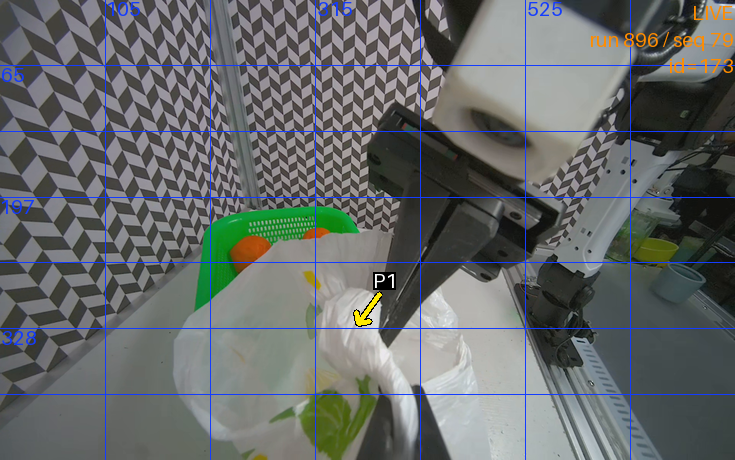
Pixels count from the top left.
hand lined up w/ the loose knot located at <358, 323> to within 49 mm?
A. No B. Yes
B.
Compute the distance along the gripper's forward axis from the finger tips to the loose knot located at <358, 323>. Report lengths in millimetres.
13 mm
